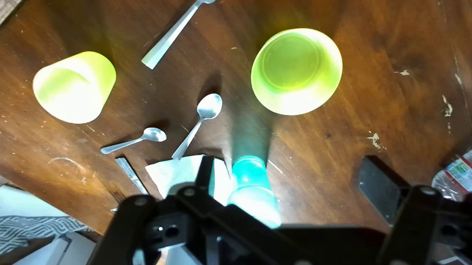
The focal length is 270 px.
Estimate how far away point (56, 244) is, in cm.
175.5
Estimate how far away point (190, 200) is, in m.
0.11
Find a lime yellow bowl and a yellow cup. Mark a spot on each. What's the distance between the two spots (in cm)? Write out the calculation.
Lime yellow bowl: pixel (297, 66), depth ≈ 39.7 cm
Yellow cup: pixel (74, 82), depth ≈ 38.2 cm
Offset across the image ≈ 31.8 cm
Depth offset = 39.7 - 38.2 = 1.5 cm
Distance = √(offset across the image² + depth offset²) = √(31.8² + 1.5²) = 31.8 cm
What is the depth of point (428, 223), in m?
0.09
